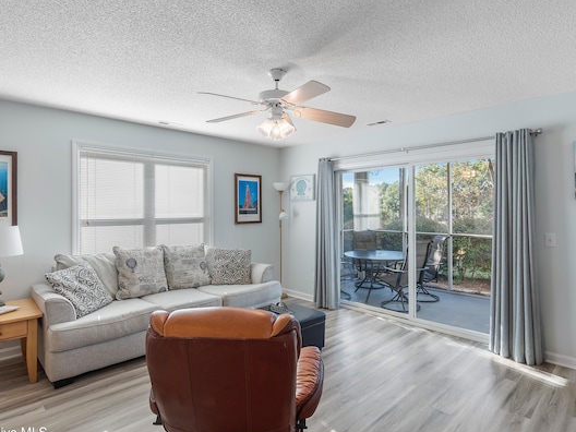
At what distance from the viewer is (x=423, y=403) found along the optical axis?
239cm

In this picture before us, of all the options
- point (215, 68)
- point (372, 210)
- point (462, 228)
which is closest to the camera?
point (215, 68)

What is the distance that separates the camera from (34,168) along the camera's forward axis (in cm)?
340

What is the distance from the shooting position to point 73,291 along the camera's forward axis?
3.00m

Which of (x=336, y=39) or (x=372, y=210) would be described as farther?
(x=372, y=210)

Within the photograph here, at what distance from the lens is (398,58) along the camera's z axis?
2.33 m

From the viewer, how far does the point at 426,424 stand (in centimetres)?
215

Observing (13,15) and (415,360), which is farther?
(415,360)

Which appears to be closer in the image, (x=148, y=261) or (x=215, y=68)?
(x=215, y=68)

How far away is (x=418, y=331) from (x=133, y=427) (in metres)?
2.97

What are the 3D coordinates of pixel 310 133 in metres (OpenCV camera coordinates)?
(0.30, -1.10, 4.58)

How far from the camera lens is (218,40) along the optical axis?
83.5 inches

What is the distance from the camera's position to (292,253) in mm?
5452

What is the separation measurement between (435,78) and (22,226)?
394 centimetres

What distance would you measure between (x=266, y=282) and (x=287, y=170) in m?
2.09

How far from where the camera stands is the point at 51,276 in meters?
3.03

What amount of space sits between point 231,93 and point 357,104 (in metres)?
1.21

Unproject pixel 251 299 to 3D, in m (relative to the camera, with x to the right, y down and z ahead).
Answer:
(-0.41, 0.95, 3.89)

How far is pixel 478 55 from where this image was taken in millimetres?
2274

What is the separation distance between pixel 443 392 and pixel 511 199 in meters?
1.85

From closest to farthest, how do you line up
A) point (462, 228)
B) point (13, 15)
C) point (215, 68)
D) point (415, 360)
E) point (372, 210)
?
point (13, 15) → point (215, 68) → point (415, 360) → point (462, 228) → point (372, 210)

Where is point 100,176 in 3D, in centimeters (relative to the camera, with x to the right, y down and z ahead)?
(-208, -44, 387)

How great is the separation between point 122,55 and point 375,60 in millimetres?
1708
